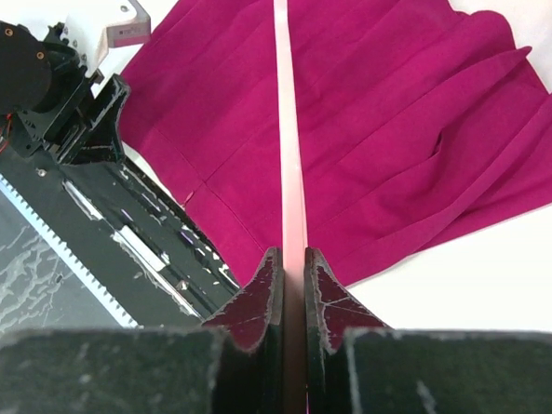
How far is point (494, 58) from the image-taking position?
39.4cm

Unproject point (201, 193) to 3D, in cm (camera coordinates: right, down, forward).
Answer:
(-8.2, -1.6, 45.5)

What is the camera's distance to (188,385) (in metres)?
0.032

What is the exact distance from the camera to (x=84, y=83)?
35.9 cm

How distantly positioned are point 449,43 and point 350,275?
0.267 meters

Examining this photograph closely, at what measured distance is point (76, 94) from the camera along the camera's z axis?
0.361 metres

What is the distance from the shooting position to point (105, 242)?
473 millimetres

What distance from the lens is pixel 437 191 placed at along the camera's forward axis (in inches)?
15.79

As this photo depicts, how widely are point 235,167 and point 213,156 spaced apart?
3.1 cm

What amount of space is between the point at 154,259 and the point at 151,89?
0.645 ft

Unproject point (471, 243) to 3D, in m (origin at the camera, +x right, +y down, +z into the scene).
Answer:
(0.202, 0.037, 0.402)

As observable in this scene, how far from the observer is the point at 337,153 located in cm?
42.6

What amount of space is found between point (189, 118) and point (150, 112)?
0.047 m

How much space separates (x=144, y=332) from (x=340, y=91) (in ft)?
1.415

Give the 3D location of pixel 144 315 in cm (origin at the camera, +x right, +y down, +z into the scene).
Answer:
(-14.2, 11.9, 44.5)

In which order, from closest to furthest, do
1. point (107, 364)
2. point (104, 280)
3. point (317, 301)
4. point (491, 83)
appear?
point (107, 364) → point (317, 301) → point (491, 83) → point (104, 280)

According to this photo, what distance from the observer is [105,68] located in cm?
53.1

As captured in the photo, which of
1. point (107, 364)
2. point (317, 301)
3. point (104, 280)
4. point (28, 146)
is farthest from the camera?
point (28, 146)

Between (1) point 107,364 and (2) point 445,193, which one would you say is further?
(2) point 445,193

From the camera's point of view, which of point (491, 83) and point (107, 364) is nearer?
point (107, 364)

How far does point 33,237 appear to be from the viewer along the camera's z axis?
0.492 meters

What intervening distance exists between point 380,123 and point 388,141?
0.89 inches

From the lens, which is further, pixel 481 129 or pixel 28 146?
pixel 28 146
